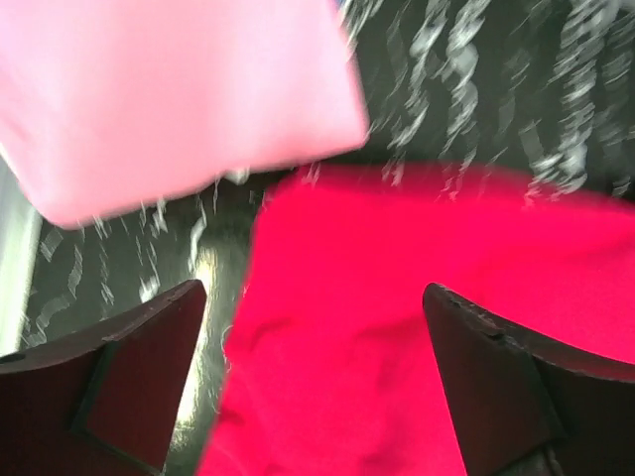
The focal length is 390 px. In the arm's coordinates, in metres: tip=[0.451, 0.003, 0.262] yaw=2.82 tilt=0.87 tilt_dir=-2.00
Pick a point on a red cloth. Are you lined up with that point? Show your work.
Red cloth: pixel (333, 392)
Spot straight below the gripper: (285, 260)
Error right in the image: about 0.053 m
Error up in the image: about -0.136 m
Image right, in the arm's axes = (cos(yaw), sin(yaw)) = (cos(2.82), sin(2.82)) = (-0.949, 0.316)
Image up, in the arm's axes = (-sin(yaw), cos(yaw)) = (-0.316, -0.949)
Move = error right * image right + error up * image up = 0.053 * (-0.949, 0.316) + (-0.136) * (-0.316, -0.949) = (-0.007, 0.146) m
New position = tip + move = (0.451, 0.003) + (-0.007, 0.146) = (0.444, 0.149) m
Distance to move = sqrt((-0.007)^2 + 0.146^2) = 0.146 m
Lined up (within 0.02 m)? 0.146 >= 0.02, so no
